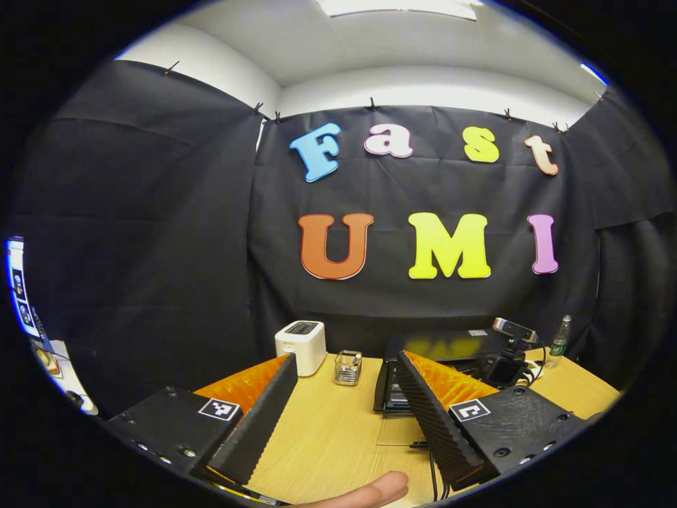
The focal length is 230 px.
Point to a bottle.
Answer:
(560, 341)

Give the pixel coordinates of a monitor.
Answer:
(20, 289)

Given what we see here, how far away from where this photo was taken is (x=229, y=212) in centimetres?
84.3

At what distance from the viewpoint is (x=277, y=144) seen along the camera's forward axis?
103.5 cm

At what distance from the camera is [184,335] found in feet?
2.005

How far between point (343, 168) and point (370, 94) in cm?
77.8

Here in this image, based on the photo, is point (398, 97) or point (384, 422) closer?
point (384, 422)

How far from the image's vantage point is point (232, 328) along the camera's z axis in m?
0.813

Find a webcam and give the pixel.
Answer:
(513, 329)

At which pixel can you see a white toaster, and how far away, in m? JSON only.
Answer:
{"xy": [301, 346], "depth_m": 0.575}

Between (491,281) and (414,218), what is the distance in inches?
16.62

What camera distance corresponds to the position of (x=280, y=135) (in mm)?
1045

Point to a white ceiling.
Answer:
[396,49]

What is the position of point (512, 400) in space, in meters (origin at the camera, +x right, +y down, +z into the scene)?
(0.074, 0.072, 0.054)

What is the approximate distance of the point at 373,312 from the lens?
80.4cm

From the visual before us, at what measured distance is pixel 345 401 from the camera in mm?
456

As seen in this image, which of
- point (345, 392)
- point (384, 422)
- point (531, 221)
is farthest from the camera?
point (531, 221)

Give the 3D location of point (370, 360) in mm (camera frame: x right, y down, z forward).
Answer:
(108, 425, 704)

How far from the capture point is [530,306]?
0.643m

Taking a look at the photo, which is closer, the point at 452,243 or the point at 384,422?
the point at 384,422

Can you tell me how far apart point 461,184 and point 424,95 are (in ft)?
2.728

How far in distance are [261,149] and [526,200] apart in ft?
4.309
